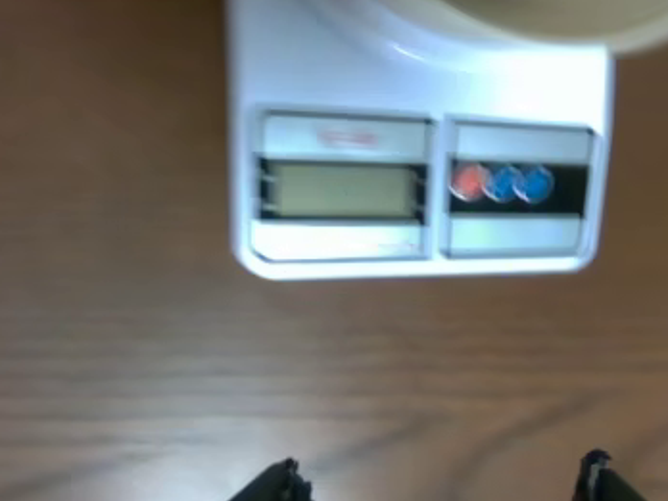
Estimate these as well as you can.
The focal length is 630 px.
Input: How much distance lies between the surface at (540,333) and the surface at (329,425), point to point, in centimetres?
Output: I'd say 10.5 cm.
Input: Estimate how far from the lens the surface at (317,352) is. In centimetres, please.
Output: I'd say 26.1 cm.
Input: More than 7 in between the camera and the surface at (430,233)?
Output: yep
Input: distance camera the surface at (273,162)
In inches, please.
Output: About 9.1 in from the camera.
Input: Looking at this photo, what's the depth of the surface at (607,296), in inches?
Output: About 11.2 in.
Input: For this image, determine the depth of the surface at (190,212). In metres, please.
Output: The surface at (190,212) sits about 0.247 m away.
